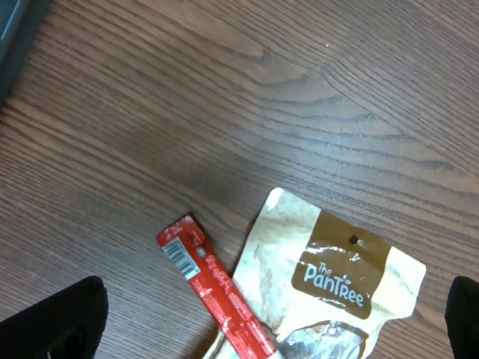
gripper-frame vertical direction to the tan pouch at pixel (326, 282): down
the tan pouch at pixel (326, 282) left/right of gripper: right
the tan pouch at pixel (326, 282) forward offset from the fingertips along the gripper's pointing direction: 12.1 centimeters
